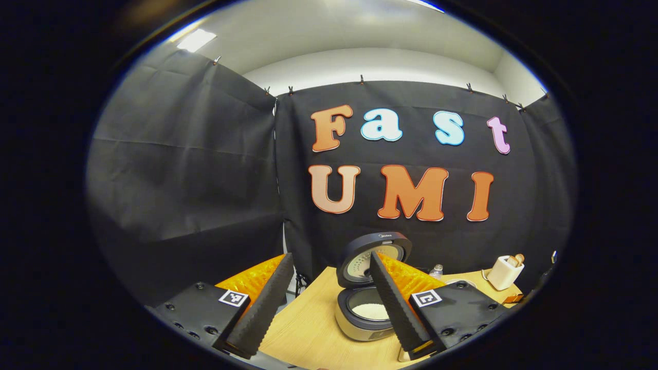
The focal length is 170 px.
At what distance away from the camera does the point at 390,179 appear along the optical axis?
31.99 inches

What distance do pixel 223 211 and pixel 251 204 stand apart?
0.626 ft

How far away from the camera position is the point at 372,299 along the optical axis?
0.443 meters

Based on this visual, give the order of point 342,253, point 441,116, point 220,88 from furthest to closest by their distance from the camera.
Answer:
point 441,116
point 220,88
point 342,253

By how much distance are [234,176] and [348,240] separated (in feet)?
2.508

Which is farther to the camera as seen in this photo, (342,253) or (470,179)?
(470,179)

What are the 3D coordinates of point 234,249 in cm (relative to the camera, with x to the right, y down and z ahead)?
(-48.2, 35.9, 67.6)

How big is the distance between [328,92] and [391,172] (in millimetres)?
739

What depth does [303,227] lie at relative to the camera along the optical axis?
1097 mm

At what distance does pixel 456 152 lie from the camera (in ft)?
2.222

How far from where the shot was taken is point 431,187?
0.735m

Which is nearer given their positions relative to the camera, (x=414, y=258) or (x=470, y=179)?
(x=470, y=179)

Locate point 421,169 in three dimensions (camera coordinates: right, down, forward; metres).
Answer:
(0.479, -0.105, 0.756)

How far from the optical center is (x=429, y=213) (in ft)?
2.424

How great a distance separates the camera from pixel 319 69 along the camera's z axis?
100.1 centimetres

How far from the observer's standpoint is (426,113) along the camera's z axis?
2.409ft

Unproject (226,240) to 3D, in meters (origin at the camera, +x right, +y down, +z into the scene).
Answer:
(-0.494, 0.291, 0.643)

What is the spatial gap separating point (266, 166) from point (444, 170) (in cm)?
104.5

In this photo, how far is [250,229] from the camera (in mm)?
797

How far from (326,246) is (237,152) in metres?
0.846

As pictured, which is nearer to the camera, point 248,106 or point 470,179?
point 470,179

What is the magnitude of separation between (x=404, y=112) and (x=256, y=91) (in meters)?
0.956

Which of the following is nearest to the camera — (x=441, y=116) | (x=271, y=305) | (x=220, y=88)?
(x=271, y=305)
